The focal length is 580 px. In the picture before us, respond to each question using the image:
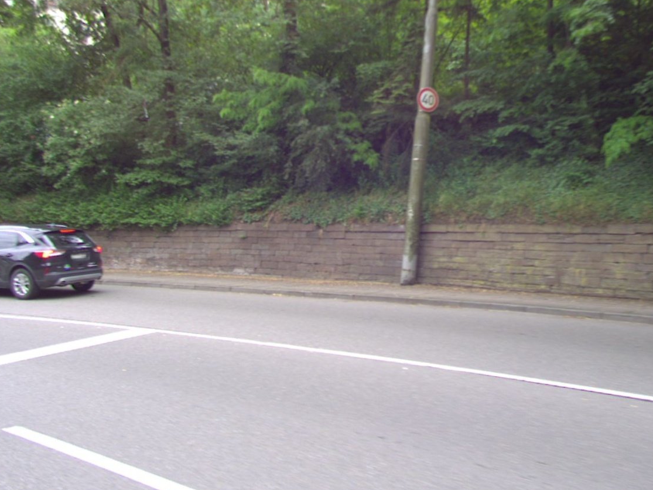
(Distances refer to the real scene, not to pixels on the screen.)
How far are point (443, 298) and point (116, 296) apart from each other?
7.64 m

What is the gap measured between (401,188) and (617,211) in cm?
594

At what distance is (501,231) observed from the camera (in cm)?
1378

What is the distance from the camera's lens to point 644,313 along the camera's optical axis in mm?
8917

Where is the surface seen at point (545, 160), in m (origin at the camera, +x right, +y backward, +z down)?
(5.59, -14.59, -2.09)

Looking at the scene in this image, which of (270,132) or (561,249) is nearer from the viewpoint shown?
(561,249)

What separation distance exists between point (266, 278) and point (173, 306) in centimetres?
574

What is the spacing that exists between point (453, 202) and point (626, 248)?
14.3ft

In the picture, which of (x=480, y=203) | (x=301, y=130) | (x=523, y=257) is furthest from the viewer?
(x=301, y=130)

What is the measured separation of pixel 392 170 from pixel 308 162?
3663mm

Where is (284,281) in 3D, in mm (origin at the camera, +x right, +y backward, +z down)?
(-1174, -16758, 997)

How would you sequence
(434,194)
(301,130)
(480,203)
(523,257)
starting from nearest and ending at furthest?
1. (523,257)
2. (480,203)
3. (434,194)
4. (301,130)

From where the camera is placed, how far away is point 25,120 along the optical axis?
21.6 meters

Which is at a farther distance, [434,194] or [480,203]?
[434,194]

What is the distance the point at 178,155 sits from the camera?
20.3m

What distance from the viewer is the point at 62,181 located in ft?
74.8

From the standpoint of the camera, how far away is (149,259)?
20.1 m

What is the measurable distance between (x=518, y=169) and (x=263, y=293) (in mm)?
7049

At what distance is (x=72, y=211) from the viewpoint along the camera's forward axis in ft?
69.6

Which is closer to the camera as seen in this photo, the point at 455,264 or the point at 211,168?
the point at 455,264

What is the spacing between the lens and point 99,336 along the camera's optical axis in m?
8.85

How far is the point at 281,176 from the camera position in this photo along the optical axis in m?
18.4

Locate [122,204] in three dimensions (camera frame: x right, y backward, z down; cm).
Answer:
(-700, -2061, -134)
